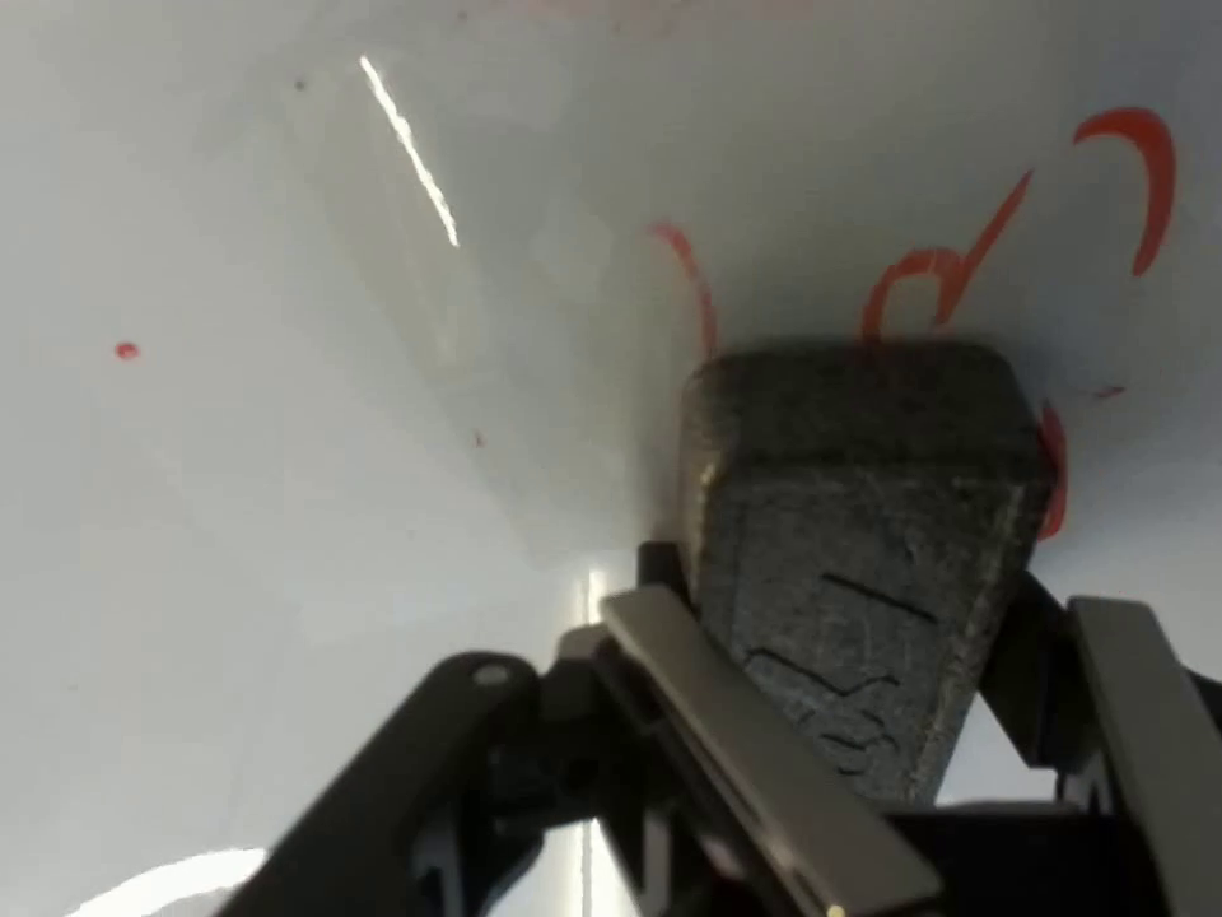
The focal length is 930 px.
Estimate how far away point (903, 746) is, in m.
0.154
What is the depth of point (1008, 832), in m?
0.090
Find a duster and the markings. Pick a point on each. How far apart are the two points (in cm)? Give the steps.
Duster: at (867, 535), depth: about 13.1 cm
Markings: at (1153, 180), depth: about 13.4 cm
Difference across the image: about 6.6 cm
Depth difference = 13.4 - 13.1 = 0.3 cm
Total distance = sqrt(difference across the image^2 + depth difference^2) = sqrt(6.6^2 + 0.3^2) = 6.6 cm
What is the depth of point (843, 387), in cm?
13.8
